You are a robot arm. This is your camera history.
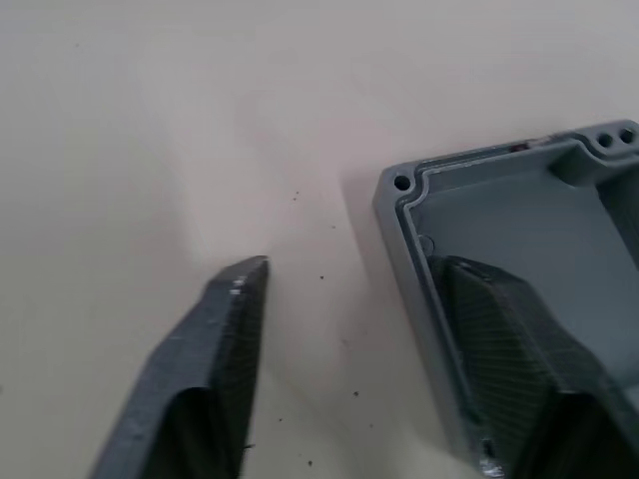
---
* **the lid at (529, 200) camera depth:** 10.9 cm
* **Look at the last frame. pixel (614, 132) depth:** 10.0 cm
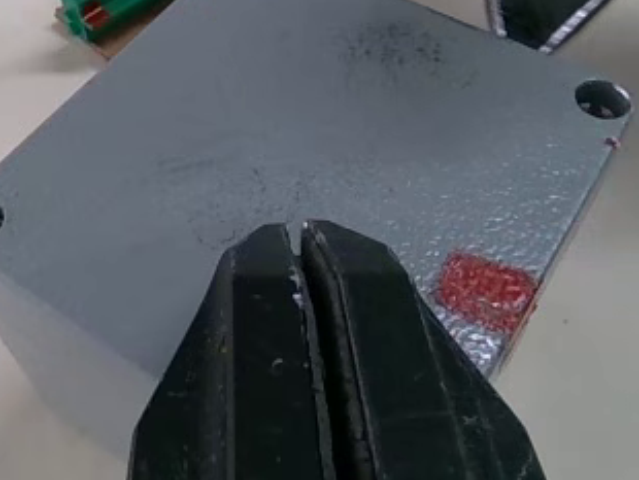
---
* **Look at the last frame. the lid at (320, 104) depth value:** 12.3 cm
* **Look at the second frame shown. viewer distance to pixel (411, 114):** 12.3 cm
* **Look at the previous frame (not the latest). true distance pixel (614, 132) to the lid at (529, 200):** 2.6 cm
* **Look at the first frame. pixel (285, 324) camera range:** 10.0 cm
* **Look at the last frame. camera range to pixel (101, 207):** 11.1 cm
